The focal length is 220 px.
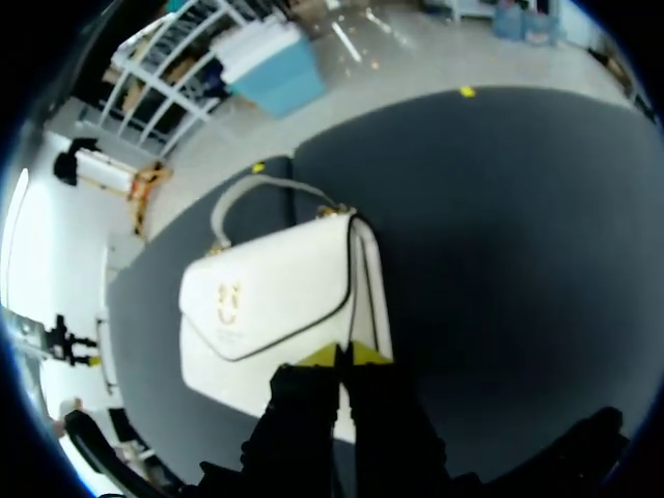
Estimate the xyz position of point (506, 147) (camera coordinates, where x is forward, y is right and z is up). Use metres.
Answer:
(0.147, 0.156, 0.106)

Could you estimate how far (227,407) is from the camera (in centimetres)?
20.6

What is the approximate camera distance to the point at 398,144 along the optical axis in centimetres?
18.8

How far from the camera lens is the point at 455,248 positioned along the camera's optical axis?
155 mm

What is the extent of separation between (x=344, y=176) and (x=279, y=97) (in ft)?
5.14

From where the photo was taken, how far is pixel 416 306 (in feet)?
0.52

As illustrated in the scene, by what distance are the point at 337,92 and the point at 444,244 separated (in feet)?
5.53

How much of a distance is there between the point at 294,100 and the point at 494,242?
170.7cm

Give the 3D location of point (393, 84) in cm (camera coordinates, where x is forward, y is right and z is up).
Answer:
(116.7, 35.7, 122.5)

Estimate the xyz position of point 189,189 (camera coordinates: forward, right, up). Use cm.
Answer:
(177.0, -155.8, 70.6)

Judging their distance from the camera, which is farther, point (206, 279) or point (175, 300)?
point (175, 300)

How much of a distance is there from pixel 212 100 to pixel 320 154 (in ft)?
9.94

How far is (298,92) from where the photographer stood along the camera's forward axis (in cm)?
124.9

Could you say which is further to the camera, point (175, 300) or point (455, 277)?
point (175, 300)

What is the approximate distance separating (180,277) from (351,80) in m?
1.78

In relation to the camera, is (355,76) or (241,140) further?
(241,140)

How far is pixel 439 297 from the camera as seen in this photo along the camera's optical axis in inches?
6.04

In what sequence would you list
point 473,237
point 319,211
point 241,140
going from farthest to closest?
point 241,140 > point 319,211 > point 473,237

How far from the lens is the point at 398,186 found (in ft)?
0.59

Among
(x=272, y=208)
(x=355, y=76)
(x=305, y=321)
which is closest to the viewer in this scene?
(x=305, y=321)

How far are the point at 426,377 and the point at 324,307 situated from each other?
10.1 cm

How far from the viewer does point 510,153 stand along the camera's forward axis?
0.14 m

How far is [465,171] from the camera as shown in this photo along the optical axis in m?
0.16
